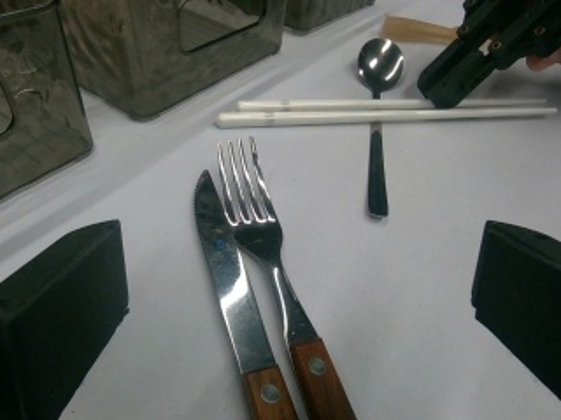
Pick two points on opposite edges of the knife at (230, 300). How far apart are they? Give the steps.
Actual span ≈ 1.4 cm
Edges: (219, 304), (252, 293)
Span in pixels = √((252 - 219)² + (304 - 293)²) = 35 px
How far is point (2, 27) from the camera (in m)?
0.14
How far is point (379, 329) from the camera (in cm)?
15.5
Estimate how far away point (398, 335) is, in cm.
15.4
